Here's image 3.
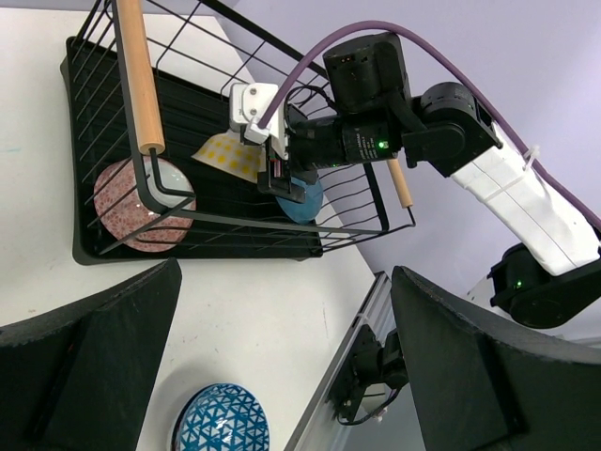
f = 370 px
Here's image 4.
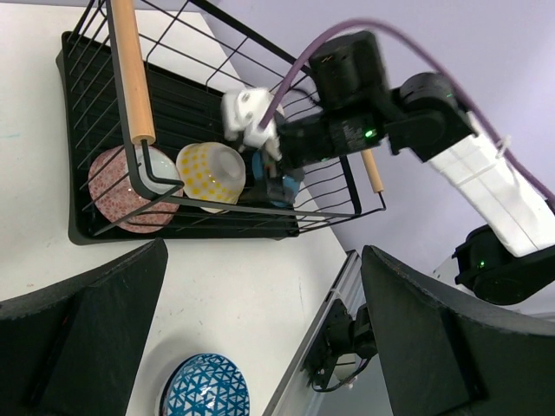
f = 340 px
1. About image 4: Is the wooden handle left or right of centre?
left
